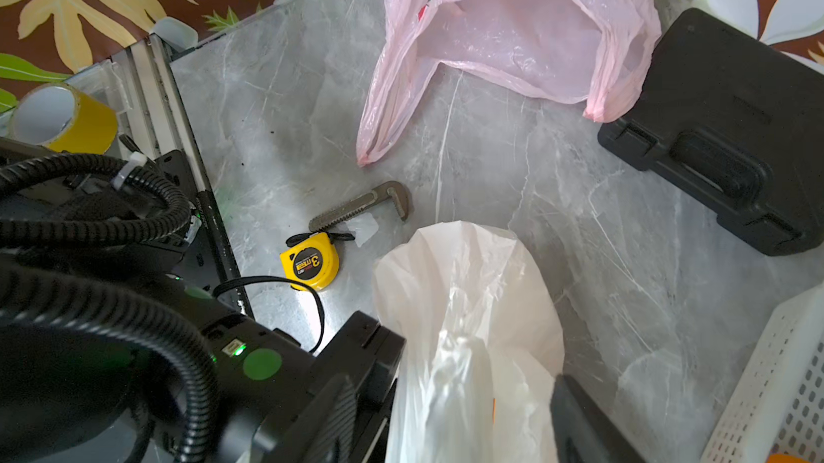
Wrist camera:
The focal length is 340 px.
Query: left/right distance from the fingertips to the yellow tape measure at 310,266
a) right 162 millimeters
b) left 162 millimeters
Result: b
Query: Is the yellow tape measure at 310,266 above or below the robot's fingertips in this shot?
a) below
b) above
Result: b
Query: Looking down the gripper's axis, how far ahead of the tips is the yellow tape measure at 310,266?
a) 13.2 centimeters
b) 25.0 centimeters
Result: b
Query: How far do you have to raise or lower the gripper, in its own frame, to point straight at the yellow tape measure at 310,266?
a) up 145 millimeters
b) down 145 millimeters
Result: b
